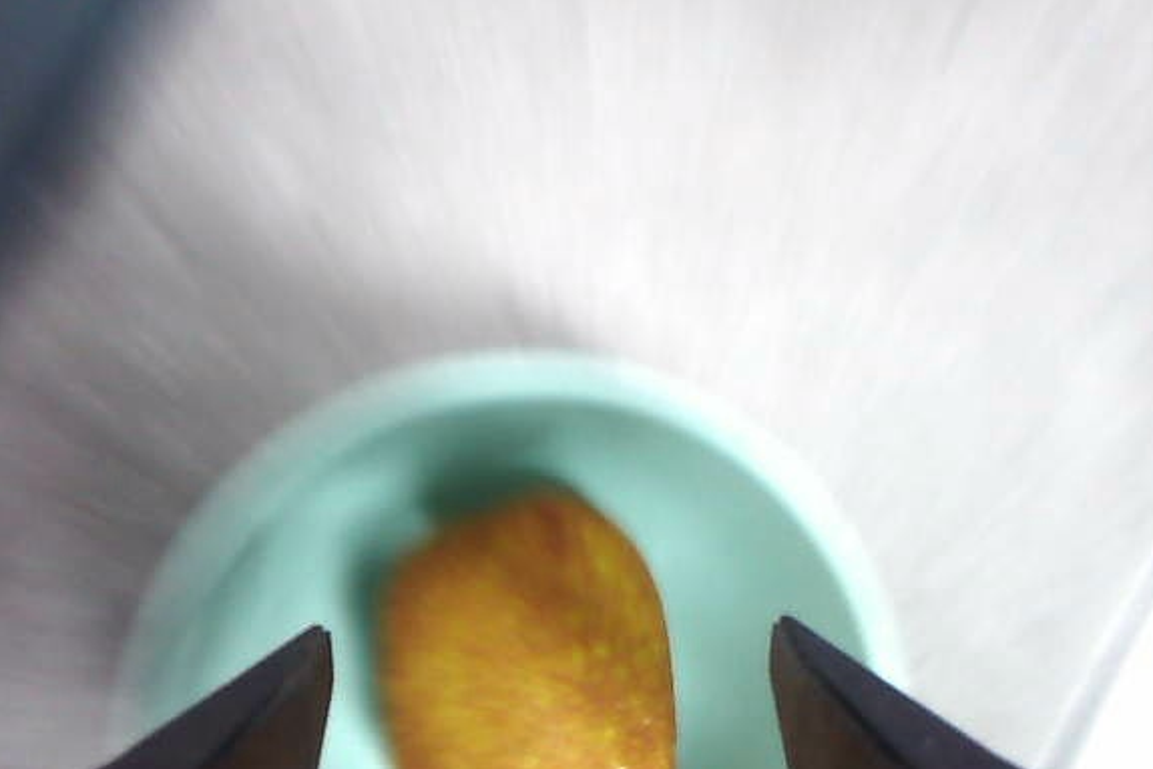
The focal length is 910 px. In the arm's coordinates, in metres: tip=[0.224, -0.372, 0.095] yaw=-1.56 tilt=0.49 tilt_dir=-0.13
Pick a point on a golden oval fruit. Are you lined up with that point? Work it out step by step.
Golden oval fruit: pixel (529, 691)
Spot straight below the gripper: (548, 626)
Gap right in the picture: about -0.003 m
Gap up in the picture: about -0.011 m
Picture right, in the arm's axes = (cos(yaw), sin(yaw)) = (cos(-1.56), sin(-1.56)) = (0.011, -1.000)
Picture up, in the arm's axes = (-sin(yaw), cos(yaw)) = (1.000, 0.011)
Move = gap right * picture right + gap up * picture up = -0.003 * (0.011, -1.000) + (-0.011) * (1.000, 0.011) = (-0.011, 0.003) m
Target = tip + move = (0.224, -0.372) + (-0.011, 0.003) = (0.213, -0.369) m
Distance to move = sqrt((-0.011)^2 + 0.003^2) = 0.011 m
Lined up (within 0.02 m)? 0.011 < 0.02, so yes
